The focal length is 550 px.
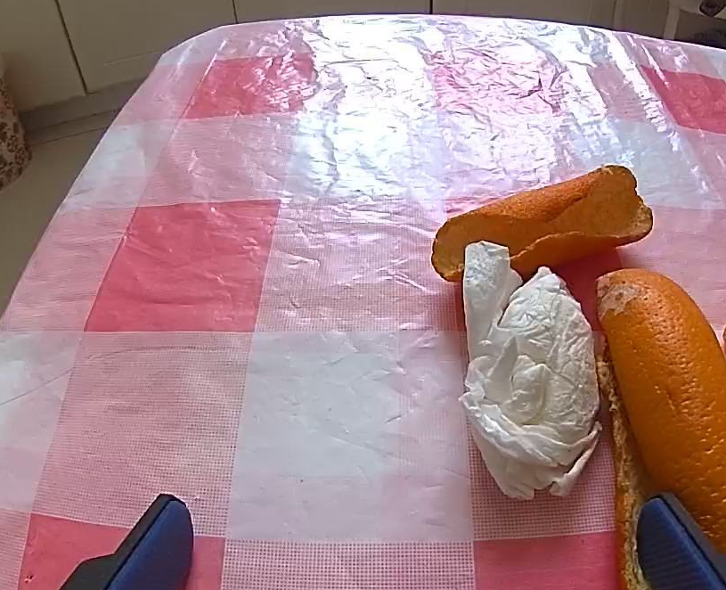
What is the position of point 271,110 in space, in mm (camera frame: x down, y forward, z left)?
(-78, 221, 39)

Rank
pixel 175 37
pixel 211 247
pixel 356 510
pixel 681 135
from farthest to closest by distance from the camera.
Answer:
pixel 175 37 → pixel 681 135 → pixel 211 247 → pixel 356 510

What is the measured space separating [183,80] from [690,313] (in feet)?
0.790

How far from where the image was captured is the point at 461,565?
10.4 cm

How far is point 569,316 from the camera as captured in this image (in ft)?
0.389

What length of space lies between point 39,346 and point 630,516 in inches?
6.62

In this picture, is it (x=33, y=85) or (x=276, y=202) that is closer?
(x=276, y=202)

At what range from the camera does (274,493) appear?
0.117 meters

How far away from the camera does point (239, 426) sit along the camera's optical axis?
0.423 feet

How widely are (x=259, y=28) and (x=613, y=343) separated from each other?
0.849ft

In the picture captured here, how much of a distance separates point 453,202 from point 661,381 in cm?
9.4

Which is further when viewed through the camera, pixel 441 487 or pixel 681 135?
pixel 681 135

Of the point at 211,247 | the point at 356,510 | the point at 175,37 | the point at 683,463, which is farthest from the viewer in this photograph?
the point at 175,37

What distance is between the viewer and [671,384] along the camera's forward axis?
3.98 inches

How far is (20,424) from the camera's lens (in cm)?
13.1

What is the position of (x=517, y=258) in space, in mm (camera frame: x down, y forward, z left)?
(-10, 140, -41)

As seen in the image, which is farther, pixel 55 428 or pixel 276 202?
pixel 276 202

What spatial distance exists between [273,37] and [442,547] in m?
0.262

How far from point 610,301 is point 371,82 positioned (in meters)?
0.156

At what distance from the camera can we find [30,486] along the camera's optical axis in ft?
0.389

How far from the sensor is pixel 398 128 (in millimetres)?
205

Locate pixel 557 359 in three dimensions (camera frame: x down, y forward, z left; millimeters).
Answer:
(13, 108, -40)

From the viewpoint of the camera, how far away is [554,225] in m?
0.143
